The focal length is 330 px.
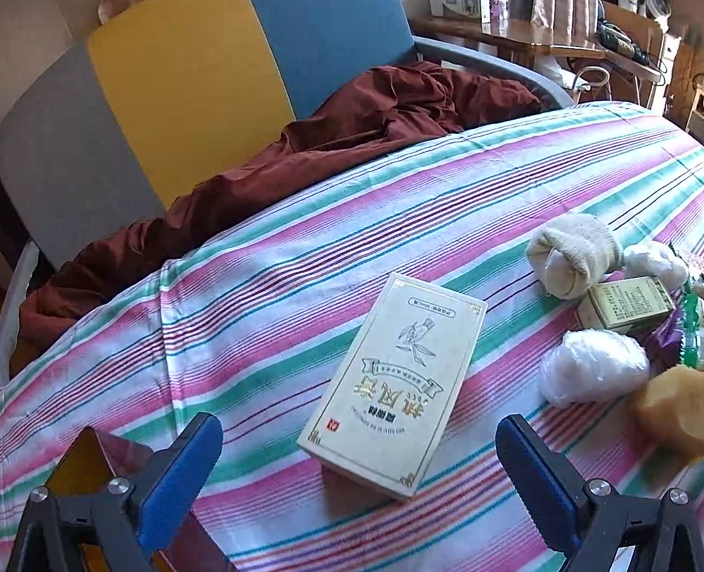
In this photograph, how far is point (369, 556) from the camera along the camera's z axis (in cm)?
12.4

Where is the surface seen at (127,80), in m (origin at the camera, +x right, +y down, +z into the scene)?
(-0.491, -0.469, 0.491)

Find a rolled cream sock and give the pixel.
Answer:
(572,260)

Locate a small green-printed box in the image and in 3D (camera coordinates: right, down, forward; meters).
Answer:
[626, 303], at (0.171, 0.006, 0.153)

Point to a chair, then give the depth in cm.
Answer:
(189, 78), 55.5 cm

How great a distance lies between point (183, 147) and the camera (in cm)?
64.1

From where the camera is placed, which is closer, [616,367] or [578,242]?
[616,367]

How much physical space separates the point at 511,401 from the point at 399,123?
0.349 metres

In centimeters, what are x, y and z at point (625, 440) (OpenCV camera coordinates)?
(16.4, 8.7, 12.8)

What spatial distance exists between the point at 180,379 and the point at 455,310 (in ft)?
0.624

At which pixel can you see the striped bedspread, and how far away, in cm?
(264, 287), 24.0 cm

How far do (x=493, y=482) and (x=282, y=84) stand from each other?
80.6cm

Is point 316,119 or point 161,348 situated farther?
point 316,119

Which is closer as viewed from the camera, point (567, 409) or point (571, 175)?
point (567, 409)

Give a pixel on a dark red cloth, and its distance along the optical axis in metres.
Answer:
[318, 158], 0.322 metres

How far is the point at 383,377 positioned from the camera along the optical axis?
13.1 centimetres

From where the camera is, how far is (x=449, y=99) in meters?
0.500

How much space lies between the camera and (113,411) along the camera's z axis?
0.198 meters

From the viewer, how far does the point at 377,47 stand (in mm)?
672

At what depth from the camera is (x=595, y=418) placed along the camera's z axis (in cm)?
14.3

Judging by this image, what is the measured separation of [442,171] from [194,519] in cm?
34.2

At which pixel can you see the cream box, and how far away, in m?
(394, 386), 0.128 m

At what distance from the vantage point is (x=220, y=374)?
206 millimetres
